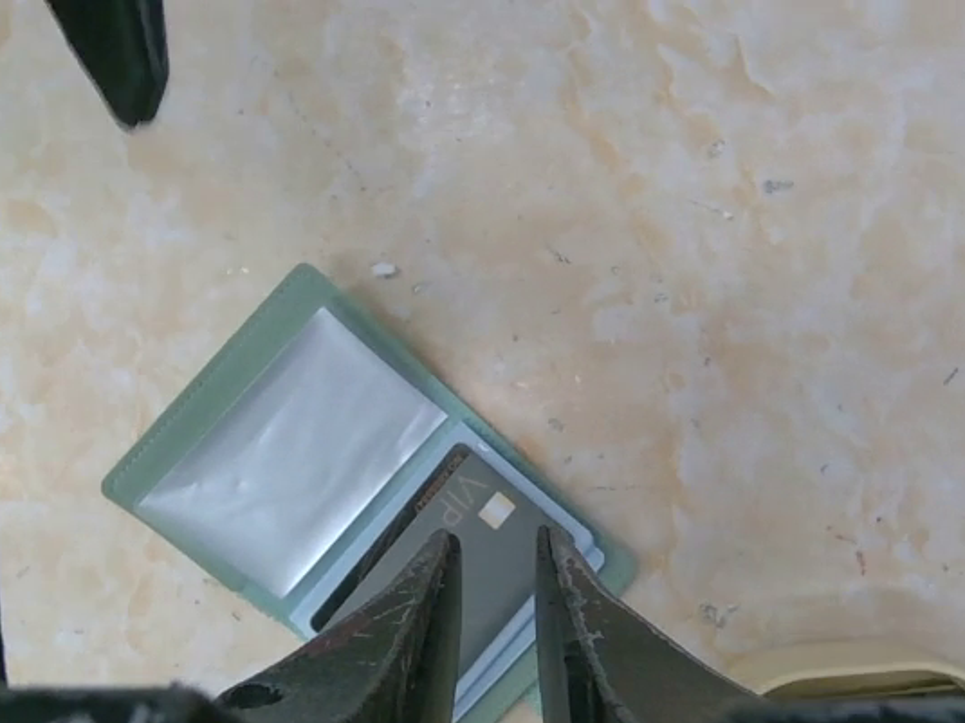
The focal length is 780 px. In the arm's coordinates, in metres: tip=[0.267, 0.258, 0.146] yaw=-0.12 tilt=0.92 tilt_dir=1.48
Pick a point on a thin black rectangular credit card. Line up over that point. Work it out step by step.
Thin black rectangular credit card: pixel (468, 503)
Spot straight below the gripper: (519, 516)
Offset right in the picture ≈ -0.018 m
Offset up in the picture ≈ 0.004 m
Picture right, in the arm's axes = (cos(yaw), sin(yaw)) = (cos(-0.12), sin(-0.12)) = (0.993, -0.120)
Picture up, in the arm's axes = (-sin(yaw), cos(yaw)) = (0.120, 0.993)
Move = offset right · picture right + offset up · picture up = -0.018 · (0.993, -0.120) + 0.004 · (0.120, 0.993) = (-0.017, 0.006) m
New position = tip + move = (0.267, 0.258) + (-0.017, 0.006) = (0.250, 0.264) m
Length of the move = √((-0.017)² + 0.006²) = 0.018 m
Lined up before the move (within 0.02 m)? 0.018 < 0.02, so yes
